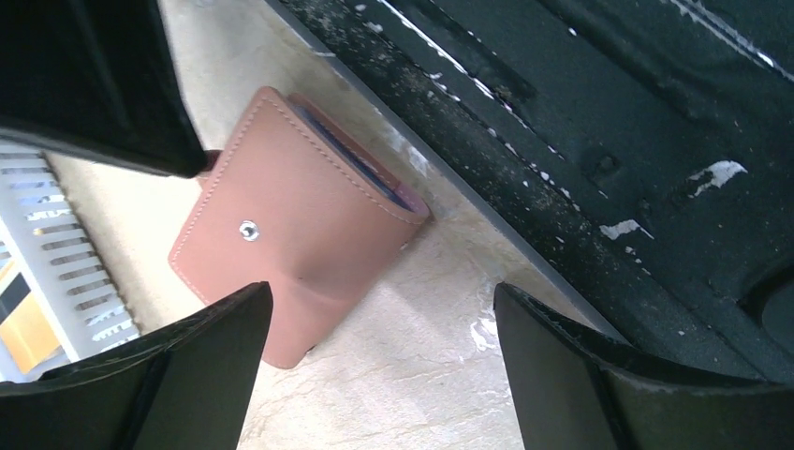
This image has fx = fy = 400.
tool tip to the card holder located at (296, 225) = 4.1 centimetres
